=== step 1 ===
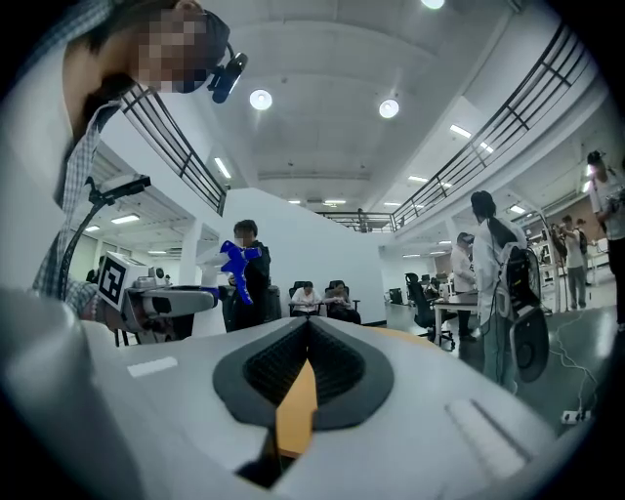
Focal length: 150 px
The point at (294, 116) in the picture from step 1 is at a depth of 3.09 metres.
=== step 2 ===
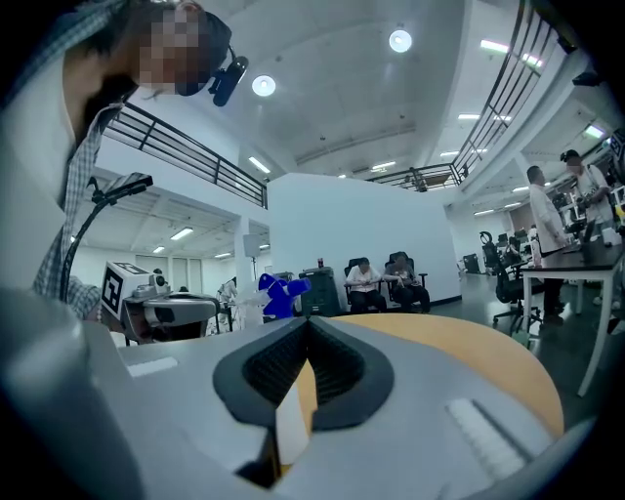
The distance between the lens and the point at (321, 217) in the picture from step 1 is 3.26 metres.
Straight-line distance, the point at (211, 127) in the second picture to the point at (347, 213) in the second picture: 3.55 metres.
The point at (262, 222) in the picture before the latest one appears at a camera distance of 3.05 metres.
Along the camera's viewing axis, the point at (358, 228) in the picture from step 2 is 2.53 metres out.
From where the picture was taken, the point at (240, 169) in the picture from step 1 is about 4.47 metres away.
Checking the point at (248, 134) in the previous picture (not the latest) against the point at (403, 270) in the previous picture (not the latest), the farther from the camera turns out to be the point at (403, 270) in the previous picture (not the latest).
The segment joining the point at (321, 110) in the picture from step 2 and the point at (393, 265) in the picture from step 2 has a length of 4.26 metres.
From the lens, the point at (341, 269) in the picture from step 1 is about 2.94 metres away.
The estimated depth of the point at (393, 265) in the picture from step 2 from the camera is 1.96 metres.
